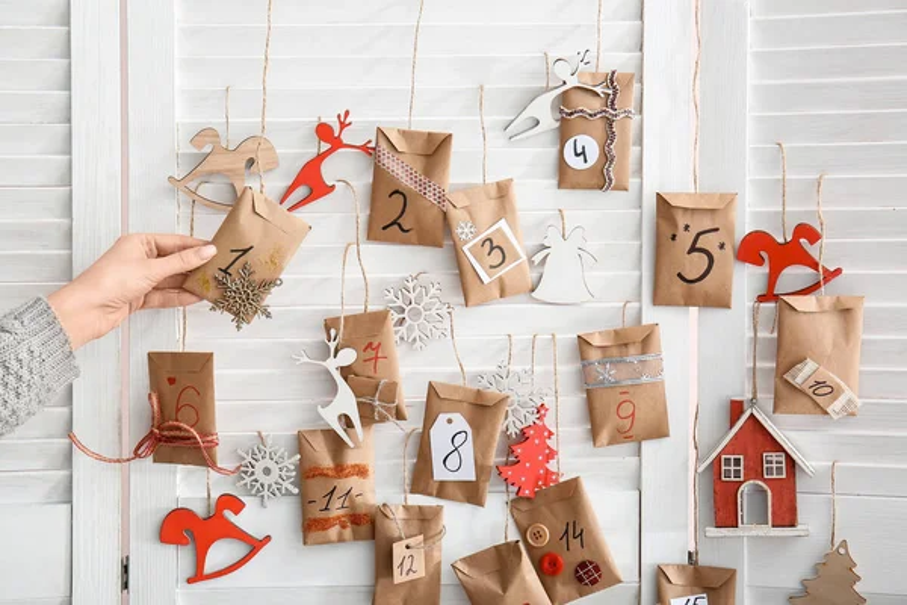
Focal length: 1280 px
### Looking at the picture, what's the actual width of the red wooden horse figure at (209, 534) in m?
0.1

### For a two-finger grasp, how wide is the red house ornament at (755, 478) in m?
0.1

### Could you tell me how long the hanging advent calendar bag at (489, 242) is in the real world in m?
0.1

